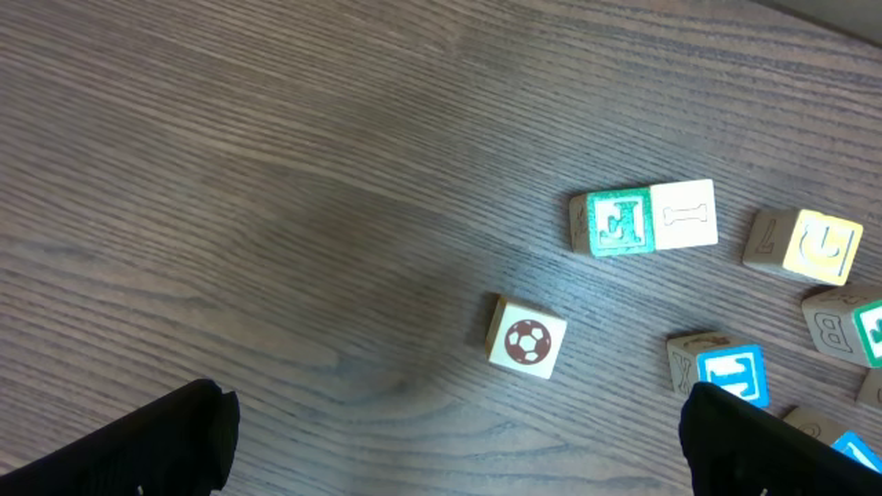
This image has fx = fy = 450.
(1) In the direction the fingers point, how far is the ball-marked cube located at (525, 336) ahead of the jaws? A rough figure will do.
Solution: ~101 mm
(2) Fingertips to the green-faced cube located at (844, 312), what's the distance? A rough figure will do.
Solution: ~227 mm
(3) Please find the distance between the yellow cube located at (804, 241) and the gripper's fingertips. A rough figure will do.
Solution: ~208 mm
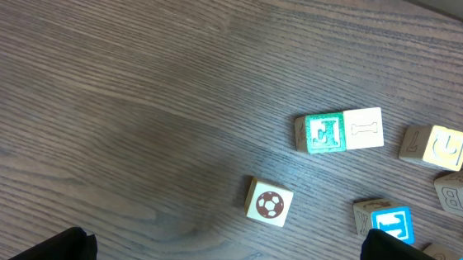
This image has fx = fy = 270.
(4) In the direction the fingers point, how far is the ball-marked cube located at (268, 201) ahead of the jaws? A rough figure will do.
Solution: ~101 mm
(5) Fingertips to the green-faced cube located at (459, 186), what's the distance? A rough figure will do.
Solution: ~227 mm
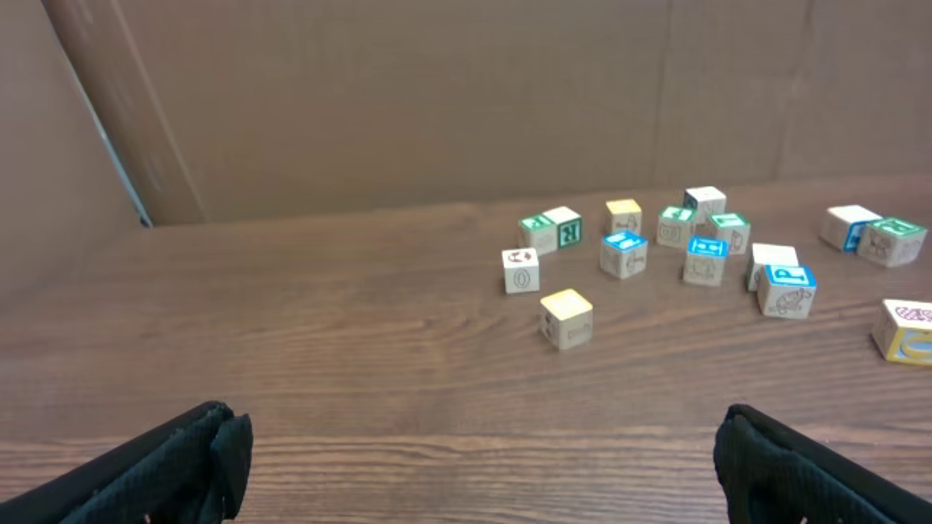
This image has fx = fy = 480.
(6) In the direction the fingers point, how far is the cream cube located at (564, 306) ahead of the jaws? A rough figure will do.
Solution: ~229 mm
(7) Fingertips to the ball-marked cube located at (788, 288), what's the distance? A rough figure will do.
Solution: ~343 mm
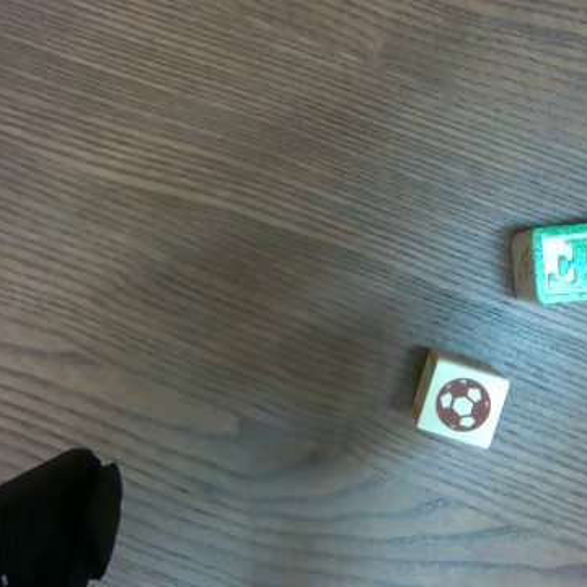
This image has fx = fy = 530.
(8) In the direction the fingers point, how far is the green-faced cube located at (561, 253) ahead of the jaws? A rough figure will do.
Solution: ~124 mm
(9) Fingertips to the ball-marked cube located at (460, 398), what's the distance? A rough figure will do.
Solution: ~122 mm
